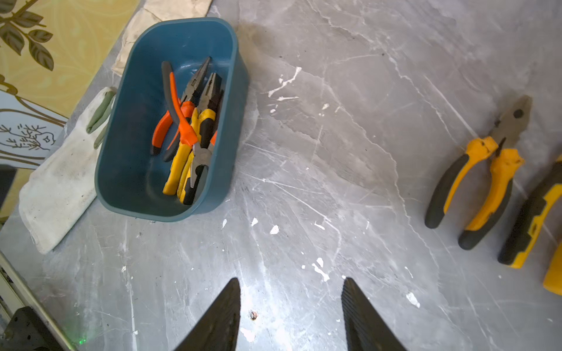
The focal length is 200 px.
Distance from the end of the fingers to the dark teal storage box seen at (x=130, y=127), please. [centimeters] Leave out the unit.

30.6

